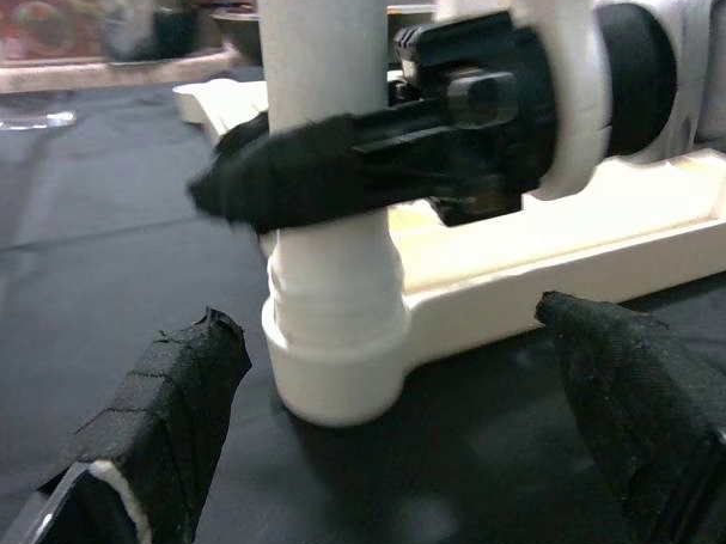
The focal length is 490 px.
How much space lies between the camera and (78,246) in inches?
12.58

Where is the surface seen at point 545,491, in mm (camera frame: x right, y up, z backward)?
(66, -79, -170)

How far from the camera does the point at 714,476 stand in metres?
0.060

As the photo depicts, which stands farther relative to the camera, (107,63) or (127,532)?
(107,63)

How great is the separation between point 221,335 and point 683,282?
267mm

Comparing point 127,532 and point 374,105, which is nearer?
point 127,532

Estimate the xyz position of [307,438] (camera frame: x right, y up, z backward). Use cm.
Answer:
(-2.1, -6.5, -18.7)

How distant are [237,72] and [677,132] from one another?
0.816m

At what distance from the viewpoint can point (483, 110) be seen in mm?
121

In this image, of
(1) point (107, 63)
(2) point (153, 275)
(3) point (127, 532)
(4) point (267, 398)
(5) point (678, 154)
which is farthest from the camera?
(1) point (107, 63)

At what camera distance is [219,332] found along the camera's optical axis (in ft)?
0.305

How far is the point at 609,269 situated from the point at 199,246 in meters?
0.243

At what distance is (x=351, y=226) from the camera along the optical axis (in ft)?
0.501

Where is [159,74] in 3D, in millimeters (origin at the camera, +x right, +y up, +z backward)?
(-424, 412, -1001)

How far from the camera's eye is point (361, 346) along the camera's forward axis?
0.583 ft

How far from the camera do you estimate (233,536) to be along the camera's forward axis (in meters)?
0.154

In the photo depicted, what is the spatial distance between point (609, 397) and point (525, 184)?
0.080 m

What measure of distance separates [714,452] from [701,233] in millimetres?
228

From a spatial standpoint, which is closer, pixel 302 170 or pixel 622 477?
pixel 622 477

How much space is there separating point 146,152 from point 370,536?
0.448 m

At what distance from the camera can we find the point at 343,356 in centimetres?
17.6

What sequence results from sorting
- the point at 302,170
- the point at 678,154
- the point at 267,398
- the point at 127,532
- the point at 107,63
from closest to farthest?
1. the point at 127,532
2. the point at 302,170
3. the point at 678,154
4. the point at 267,398
5. the point at 107,63

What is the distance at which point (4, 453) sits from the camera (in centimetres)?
18.2
